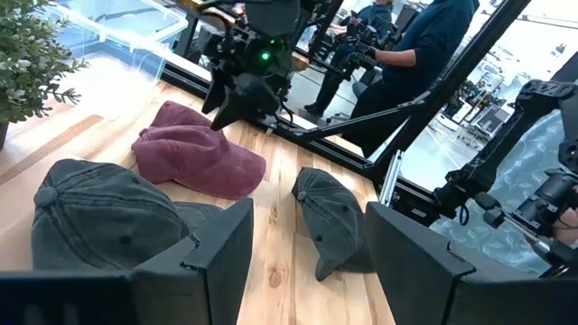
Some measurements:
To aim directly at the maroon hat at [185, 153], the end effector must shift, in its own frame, down.
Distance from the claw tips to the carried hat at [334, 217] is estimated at 36 centimeters.
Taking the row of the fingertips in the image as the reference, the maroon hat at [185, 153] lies above it.
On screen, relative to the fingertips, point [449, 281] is lower.
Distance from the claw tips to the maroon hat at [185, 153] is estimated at 41 centimeters.
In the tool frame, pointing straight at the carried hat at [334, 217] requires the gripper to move down.
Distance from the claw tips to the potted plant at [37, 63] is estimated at 32 centimeters.
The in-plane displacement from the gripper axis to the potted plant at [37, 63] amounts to 25 centimeters to the left and 5 centimeters up.
